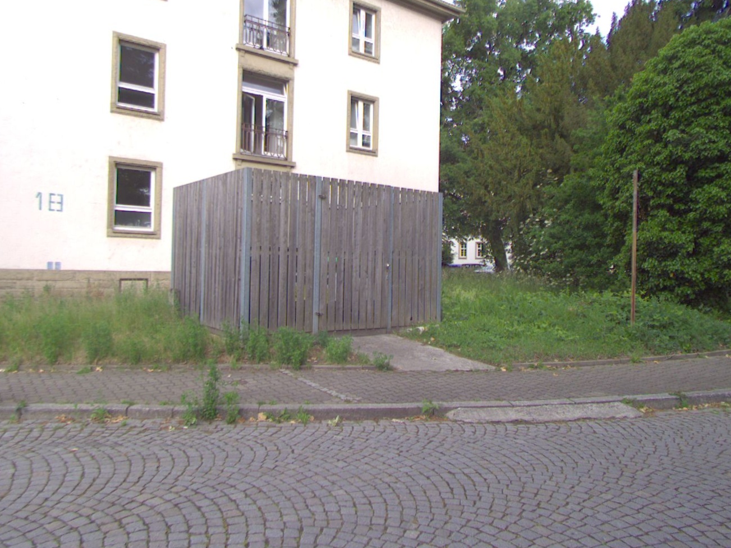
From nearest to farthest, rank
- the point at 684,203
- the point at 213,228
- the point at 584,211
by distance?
the point at 213,228
the point at 684,203
the point at 584,211

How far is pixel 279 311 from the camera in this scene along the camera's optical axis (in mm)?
8502

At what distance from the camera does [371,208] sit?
9449 millimetres

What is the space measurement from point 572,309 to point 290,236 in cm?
573

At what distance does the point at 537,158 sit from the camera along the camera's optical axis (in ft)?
76.9

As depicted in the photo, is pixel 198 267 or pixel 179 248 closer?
pixel 198 267

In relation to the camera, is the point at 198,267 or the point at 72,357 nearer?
the point at 72,357

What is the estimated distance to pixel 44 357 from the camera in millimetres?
7188

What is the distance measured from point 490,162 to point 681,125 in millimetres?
11196

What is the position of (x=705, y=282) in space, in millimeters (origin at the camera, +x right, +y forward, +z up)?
(7519, 12676, -177)

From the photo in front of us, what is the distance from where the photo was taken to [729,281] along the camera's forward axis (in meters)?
12.5

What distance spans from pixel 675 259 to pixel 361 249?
768 centimetres

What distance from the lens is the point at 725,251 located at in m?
12.2

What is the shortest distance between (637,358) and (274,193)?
5.97m

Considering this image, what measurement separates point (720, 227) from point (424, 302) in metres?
7.01

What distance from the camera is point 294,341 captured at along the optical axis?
7414mm

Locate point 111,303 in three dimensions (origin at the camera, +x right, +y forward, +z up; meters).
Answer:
(-4.24, 9.13, -0.47)

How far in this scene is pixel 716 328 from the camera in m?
10.0

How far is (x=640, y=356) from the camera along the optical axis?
862 cm

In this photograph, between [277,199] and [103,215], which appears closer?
[277,199]

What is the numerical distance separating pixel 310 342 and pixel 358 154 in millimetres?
14646

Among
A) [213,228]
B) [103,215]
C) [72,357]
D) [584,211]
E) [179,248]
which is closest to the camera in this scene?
[72,357]

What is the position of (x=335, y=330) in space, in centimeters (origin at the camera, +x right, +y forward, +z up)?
(-50, 915, -89)
